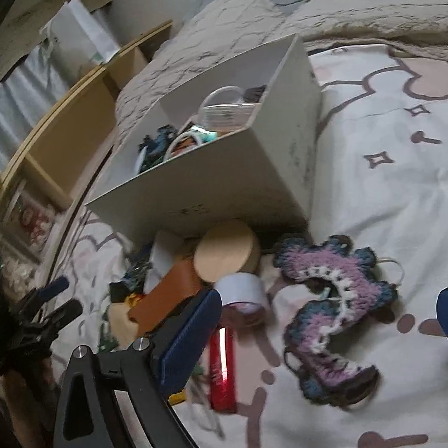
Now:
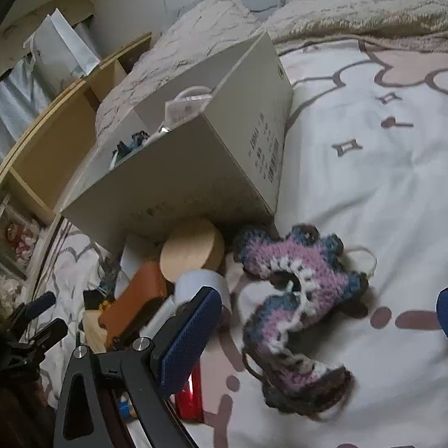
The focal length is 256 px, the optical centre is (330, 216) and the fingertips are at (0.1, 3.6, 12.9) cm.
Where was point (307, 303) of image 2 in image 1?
[347, 310]
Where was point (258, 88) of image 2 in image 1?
[294, 95]
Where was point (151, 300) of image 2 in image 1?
[185, 299]
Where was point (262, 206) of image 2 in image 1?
[298, 213]
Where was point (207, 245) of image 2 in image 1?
[245, 248]
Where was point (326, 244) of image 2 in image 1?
[362, 256]
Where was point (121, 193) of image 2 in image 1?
[156, 193]
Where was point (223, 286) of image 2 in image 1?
[259, 287]
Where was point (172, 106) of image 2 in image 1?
[210, 111]
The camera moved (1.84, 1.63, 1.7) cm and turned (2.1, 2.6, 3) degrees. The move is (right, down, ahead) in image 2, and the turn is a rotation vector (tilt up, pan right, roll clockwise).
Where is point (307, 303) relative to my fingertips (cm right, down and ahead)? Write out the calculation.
In image 1: (347, 310)
Lens distortion: small
Without the rotation = (347, 310) rotated by (-2.1, -2.6, -3) degrees = (341, 320)
Disparity in x = 341 − 307 = 34 px
Pixels from centre = 341 − 330 = 11 px
Depth = (focal length × move right − pixels from centre × move ahead) ÷ disparity = (256 × 1.84 − 11 × 1.7) ÷ 34 = (471.04 − 18.7) ÷ 34 = 452.34 ÷ 34 = 13.3 cm
Right of the camera ≈ -1.2 cm
Down from the camera ≈ 4.7 cm
From the fingertips = (right, down, depth) − fingertips = (-1.2, 4.7, 13.3) − (0.1, 3.6, 12.9) = (-1.3, 1.1, 0.4) cm
Between the fingers? maybe
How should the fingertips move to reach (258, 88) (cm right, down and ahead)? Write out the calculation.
In image 1: (294, 95)
Lens distortion: too large to triangulate
Depth ≈ 23.5 cm
Right of the camera ≈ -7.5 cm
Down from the camera ≈ -13.3 cm
From the fingertips = (right, down, depth) − fingertips = (-7.5, -13.3, 23.5) − (0.1, 3.6, 12.9) = (-7.6, -16.9, 10.6) cm
Between the fingers? no
